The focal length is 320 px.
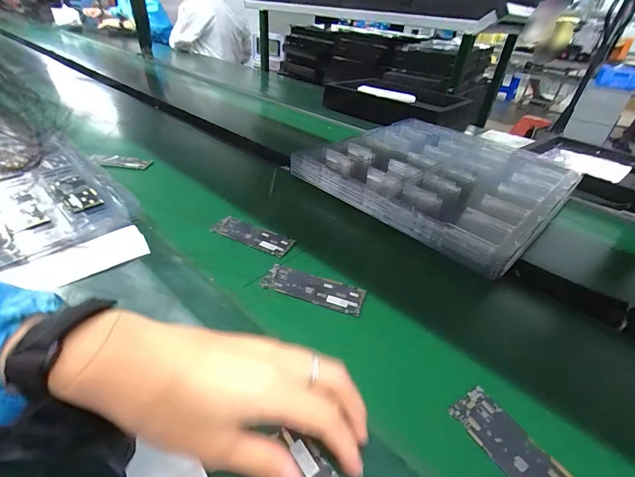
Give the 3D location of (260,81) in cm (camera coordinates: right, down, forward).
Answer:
(-35.3, -96.6, 197.6)

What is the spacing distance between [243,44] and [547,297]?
235.0 centimetres

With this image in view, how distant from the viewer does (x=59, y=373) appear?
6.99 inches

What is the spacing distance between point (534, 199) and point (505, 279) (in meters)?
0.188

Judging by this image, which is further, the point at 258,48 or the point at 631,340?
the point at 258,48

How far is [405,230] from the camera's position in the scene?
0.484 meters

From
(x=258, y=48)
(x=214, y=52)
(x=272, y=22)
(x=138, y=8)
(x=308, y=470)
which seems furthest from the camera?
(x=214, y=52)

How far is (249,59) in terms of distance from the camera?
7.112 feet

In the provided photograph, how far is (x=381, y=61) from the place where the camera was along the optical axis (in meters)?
1.193

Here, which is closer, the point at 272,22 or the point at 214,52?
the point at 272,22

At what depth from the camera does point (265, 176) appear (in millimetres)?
695

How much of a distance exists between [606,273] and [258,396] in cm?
62.9

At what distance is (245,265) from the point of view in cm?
42.0

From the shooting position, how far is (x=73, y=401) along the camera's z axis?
0.584 ft

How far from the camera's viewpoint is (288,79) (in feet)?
5.428

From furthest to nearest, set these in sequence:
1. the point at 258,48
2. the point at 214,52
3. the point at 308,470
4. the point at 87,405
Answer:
the point at 214,52 > the point at 258,48 > the point at 308,470 > the point at 87,405

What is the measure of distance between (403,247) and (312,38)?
1.292 m

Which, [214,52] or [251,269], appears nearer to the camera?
[251,269]

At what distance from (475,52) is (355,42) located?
45.7cm

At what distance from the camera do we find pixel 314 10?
1.192 meters

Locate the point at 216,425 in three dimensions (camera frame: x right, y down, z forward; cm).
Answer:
(-5.7, 10.5, 18.0)

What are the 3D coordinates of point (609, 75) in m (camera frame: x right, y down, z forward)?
(1.815, -1.016, 1.993)

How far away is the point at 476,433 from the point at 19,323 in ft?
1.127
